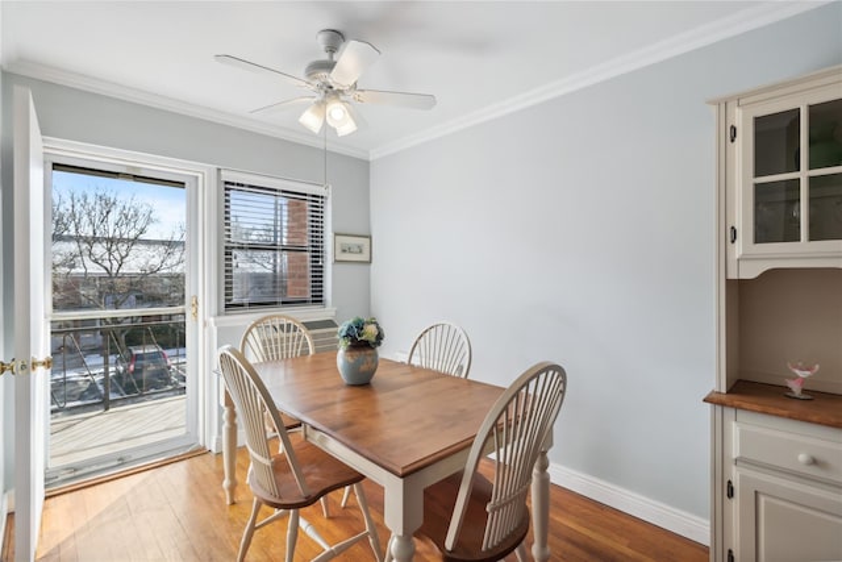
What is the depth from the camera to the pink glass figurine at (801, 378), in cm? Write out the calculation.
Edges: (801, 362), (801, 399)
Actual size across the view ≈ 14.0 cm
Apparent size = 399 − 362 = 37 px
Focal length ≈ 390 px
Depth = focal length × actual size / apparent size = 390 × 14.0 / 37 = 147.6 cm
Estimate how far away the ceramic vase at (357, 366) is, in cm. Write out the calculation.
Edges: (336, 364), (378, 364)
Actual size across the view ≈ 19.8 cm
Apparent size = 378 − 336 = 42 px
Depth = focal length × actual size / apparent size = 390 × 19.8 / 42 = 183.9 cm
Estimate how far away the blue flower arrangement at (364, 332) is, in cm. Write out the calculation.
Edges: (337, 332), (384, 333)
Actual size across the view ≈ 22.5 cm
Apparent size = √((384 − 337)² + (333 − 332)²) = 47 px
Depth = focal length × actual size / apparent size = 390 × 22.5 / 47 = 186.7 cm
